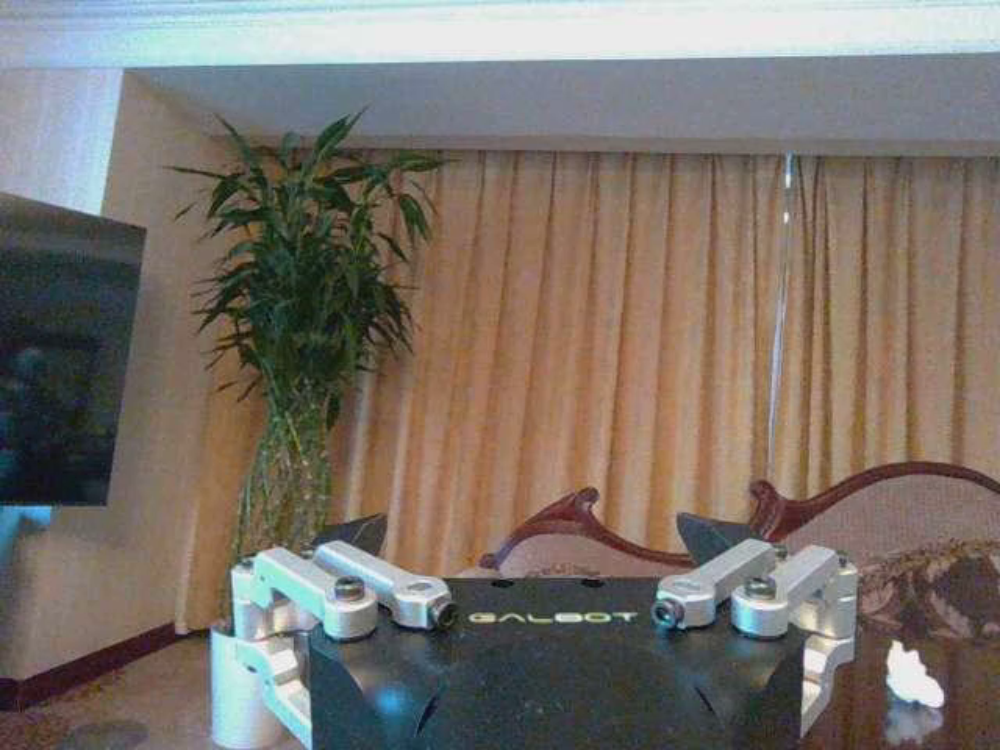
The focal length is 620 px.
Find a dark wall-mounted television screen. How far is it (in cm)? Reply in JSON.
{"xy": [63, 366], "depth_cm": 191.7}
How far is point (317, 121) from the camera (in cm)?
256.4
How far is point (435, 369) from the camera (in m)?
2.73
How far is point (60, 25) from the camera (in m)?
2.30
